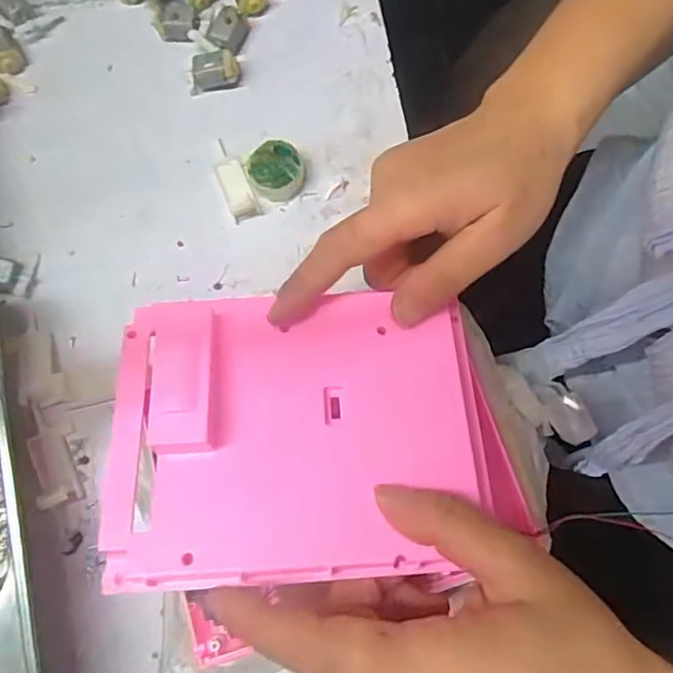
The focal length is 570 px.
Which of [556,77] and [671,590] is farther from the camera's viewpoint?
[671,590]

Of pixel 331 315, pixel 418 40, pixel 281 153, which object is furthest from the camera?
pixel 418 40

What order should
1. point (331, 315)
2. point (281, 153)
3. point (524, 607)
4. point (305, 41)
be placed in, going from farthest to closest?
point (305, 41)
point (281, 153)
point (331, 315)
point (524, 607)

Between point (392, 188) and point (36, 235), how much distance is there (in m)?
0.230

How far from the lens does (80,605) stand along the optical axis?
0.968 ft

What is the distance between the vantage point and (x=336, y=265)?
24.4cm

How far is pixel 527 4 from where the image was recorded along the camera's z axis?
0.763m

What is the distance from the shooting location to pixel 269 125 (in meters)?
0.364

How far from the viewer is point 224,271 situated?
34.2 cm

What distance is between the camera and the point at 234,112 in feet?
1.200

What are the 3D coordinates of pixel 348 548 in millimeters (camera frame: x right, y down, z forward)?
(5, 82, 220)

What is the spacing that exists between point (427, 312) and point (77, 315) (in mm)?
207

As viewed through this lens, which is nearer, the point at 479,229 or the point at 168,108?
the point at 479,229

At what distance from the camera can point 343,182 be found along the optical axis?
13.93 inches

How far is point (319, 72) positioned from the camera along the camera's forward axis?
373 mm

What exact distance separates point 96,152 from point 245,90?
0.103 m

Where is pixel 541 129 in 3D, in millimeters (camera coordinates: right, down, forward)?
(90, -91, 251)

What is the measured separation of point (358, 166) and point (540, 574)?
0.252m

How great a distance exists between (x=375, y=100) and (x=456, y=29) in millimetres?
716

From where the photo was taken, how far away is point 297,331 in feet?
0.844

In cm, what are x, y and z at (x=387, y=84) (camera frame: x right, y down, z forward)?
(3.3, -16.4, 37.0)

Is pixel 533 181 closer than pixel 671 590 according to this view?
Yes

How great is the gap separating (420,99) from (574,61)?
56.9cm
